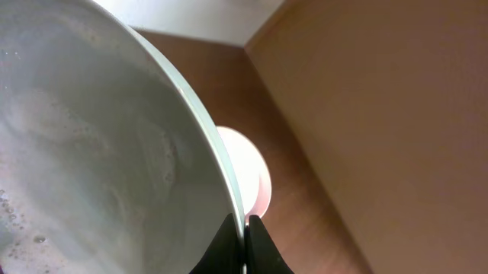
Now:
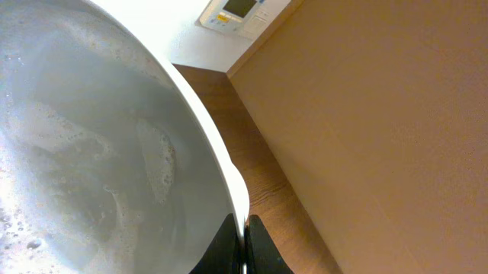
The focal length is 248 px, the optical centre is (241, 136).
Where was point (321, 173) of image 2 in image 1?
[345, 155]
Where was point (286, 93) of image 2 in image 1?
[309, 68]
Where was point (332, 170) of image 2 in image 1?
[357, 152]
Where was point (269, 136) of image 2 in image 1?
[289, 115]
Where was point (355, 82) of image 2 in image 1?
[390, 56]
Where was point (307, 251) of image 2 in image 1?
[329, 237]
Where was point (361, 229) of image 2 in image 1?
[387, 215]
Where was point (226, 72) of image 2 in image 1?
[243, 44]
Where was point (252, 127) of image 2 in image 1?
[271, 106]
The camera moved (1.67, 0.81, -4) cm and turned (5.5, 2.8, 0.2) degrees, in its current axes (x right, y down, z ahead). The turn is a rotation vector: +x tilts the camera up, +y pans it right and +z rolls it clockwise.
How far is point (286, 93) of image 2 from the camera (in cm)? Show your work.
In image 1: (309, 68)
Lens distortion: small
Corrected for the turn = (309, 68) rotated by (-5.5, -2.8, -0.2) degrees = (295, 93)
Shift in x = 295 - 286 = 9 px, too small to triangulate
Depth: about 71.7 cm
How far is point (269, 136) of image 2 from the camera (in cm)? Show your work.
In image 1: (289, 115)
Lens distortion: small
Corrected for the turn = (289, 115) rotated by (-5.5, -2.8, -0.2) degrees = (276, 139)
Shift in x = 276 - 269 = 7 px, too small to triangulate
Depth: about 75.5 cm
